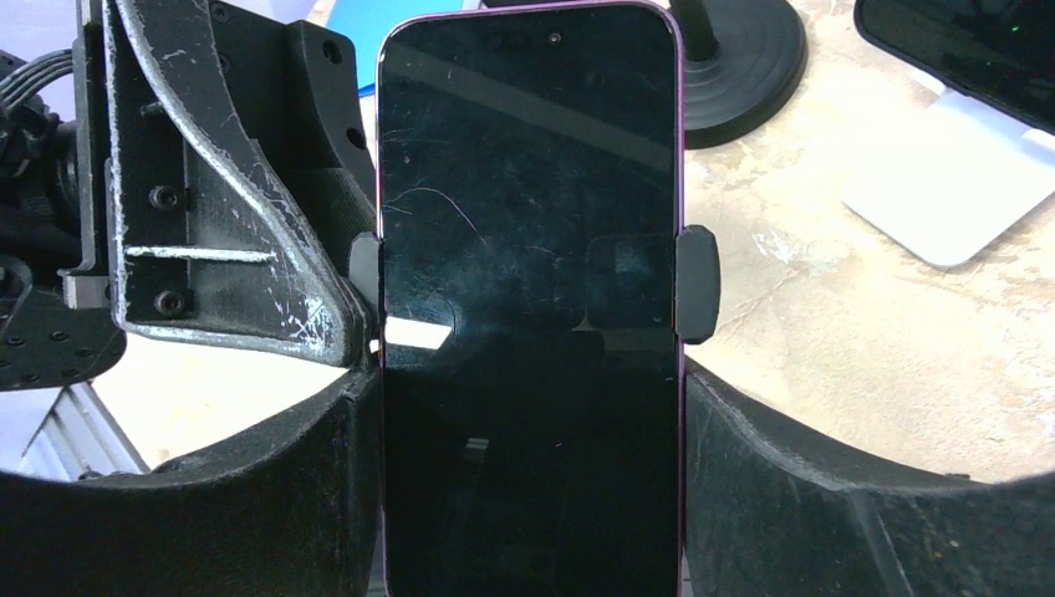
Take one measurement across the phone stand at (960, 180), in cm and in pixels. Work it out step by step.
Actual size ≈ 6.7 cm
Opposite edges: (892, 135), (1019, 219)
Apparent size = √((1019 - 892)² + (219 - 135)²) = 152 px
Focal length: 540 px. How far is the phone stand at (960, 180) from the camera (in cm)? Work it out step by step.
Distance = focal length × actual size / apparent size = 540 × 6.7 / 152 = 23.8 cm
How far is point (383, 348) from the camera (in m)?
0.126
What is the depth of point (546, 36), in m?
0.116
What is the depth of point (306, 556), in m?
0.086
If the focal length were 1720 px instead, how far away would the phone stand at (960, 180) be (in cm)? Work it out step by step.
Distance = focal length × actual size / apparent size = 1720 × 6.7 / 152 = 75.8 cm
